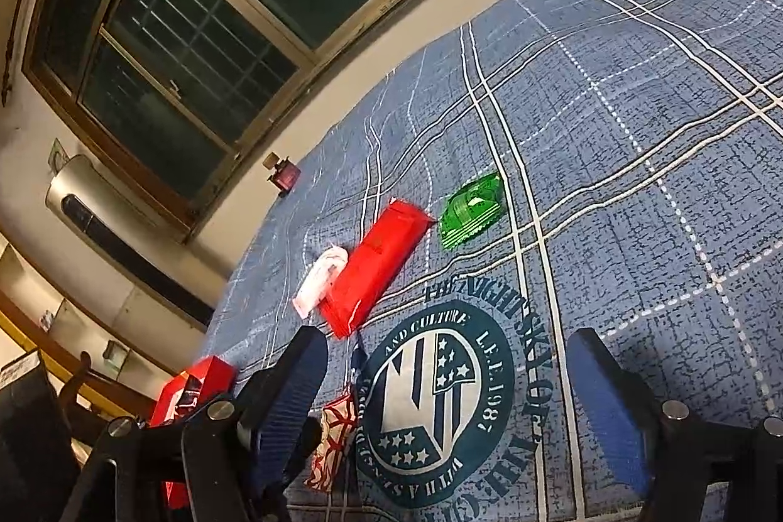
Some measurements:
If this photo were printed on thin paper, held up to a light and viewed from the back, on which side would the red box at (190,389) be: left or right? Right.
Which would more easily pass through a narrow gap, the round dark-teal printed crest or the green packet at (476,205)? The green packet.
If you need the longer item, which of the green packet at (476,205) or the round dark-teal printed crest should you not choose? The green packet.
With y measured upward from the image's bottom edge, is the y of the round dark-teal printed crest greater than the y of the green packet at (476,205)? No.
